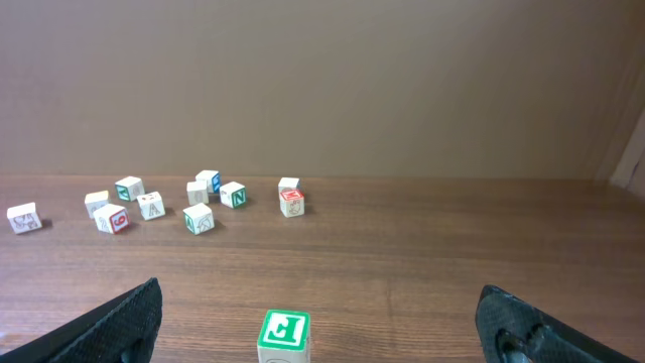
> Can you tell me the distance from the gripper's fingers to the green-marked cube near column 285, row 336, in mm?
128 millimetres
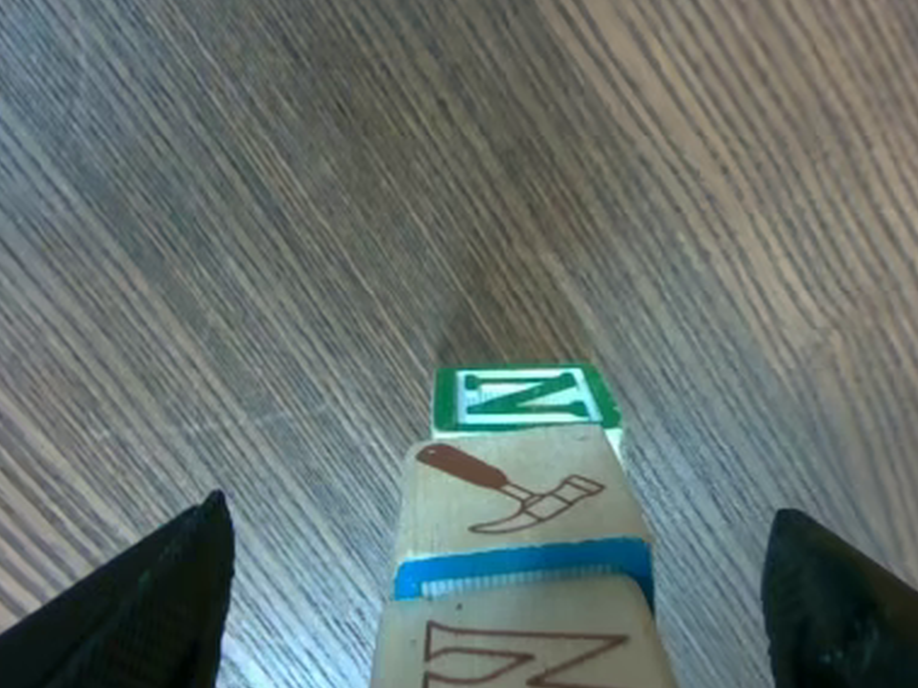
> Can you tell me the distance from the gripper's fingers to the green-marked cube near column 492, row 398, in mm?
37 millimetres
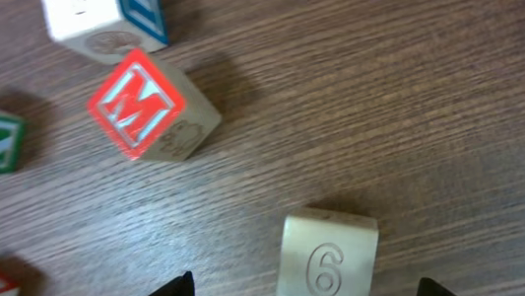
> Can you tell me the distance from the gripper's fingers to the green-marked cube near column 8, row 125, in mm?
165 millimetres
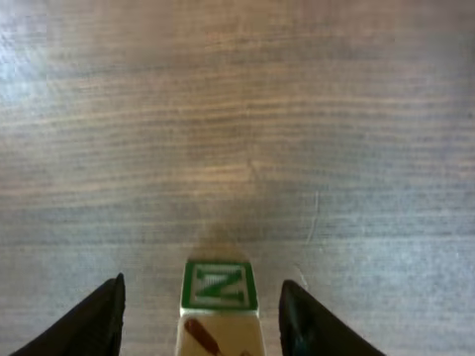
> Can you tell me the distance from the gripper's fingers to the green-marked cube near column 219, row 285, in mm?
33 millimetres
